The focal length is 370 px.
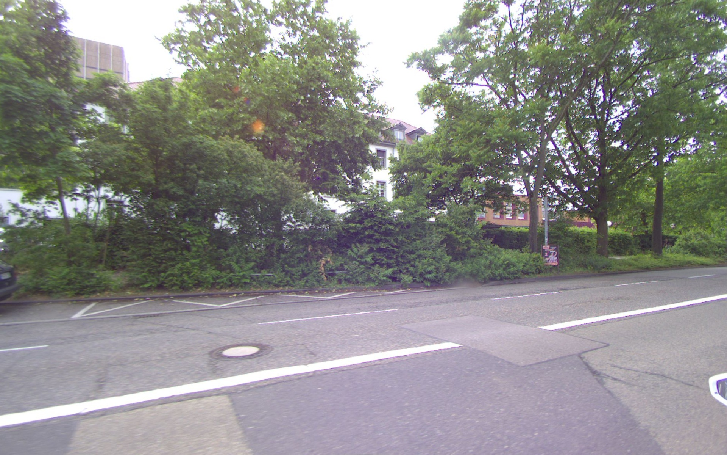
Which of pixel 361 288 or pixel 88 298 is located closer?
pixel 88 298

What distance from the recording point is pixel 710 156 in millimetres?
37439

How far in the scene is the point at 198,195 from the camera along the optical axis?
10.8 metres

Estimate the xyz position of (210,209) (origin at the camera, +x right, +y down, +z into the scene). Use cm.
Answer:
(-496, -63, 1186)

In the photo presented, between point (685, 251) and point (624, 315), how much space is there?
2402cm

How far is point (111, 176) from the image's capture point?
9993mm

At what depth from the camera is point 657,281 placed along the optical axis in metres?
12.1

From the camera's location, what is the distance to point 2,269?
8098mm

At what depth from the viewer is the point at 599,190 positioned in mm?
21063

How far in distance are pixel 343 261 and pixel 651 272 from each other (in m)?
13.4

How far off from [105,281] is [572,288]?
1318 cm

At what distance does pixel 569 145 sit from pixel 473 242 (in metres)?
12.6

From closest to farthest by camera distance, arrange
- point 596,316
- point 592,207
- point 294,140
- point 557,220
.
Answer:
point 596,316, point 294,140, point 557,220, point 592,207

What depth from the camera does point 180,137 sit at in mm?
11021

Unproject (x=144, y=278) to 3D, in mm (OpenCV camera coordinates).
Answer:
(-6212, 1292, 10429)

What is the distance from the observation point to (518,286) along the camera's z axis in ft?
39.3

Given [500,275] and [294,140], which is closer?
[500,275]

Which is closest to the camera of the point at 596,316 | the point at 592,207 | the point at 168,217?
the point at 596,316

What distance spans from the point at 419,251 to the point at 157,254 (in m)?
8.39

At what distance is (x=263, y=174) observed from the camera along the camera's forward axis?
1146cm

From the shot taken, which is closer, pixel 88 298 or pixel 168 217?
pixel 88 298

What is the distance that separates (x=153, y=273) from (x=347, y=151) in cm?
1159

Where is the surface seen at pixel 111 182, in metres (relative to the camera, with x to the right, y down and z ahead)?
(-8.14, -1.48, 11.94)
